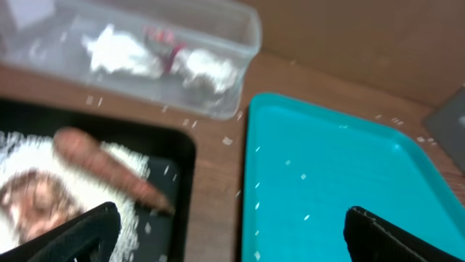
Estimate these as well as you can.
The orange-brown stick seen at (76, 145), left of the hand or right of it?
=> Left
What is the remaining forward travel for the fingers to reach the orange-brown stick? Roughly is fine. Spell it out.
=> Ten centimetres
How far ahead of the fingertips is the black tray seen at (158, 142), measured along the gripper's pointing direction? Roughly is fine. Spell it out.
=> Fourteen centimetres
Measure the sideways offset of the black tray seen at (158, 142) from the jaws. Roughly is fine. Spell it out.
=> Left seven centimetres
